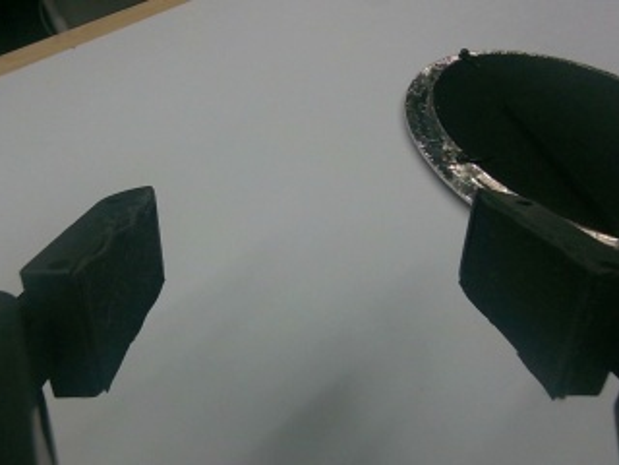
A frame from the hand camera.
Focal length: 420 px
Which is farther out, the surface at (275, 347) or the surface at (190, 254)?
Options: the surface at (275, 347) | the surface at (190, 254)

the surface at (190, 254)

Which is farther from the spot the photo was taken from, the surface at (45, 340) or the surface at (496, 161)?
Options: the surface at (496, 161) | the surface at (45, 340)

the surface at (496, 161)

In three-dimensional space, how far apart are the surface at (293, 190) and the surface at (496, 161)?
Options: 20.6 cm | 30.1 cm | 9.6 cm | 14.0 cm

9.6 cm

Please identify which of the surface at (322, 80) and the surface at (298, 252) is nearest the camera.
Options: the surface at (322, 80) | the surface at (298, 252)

the surface at (298, 252)

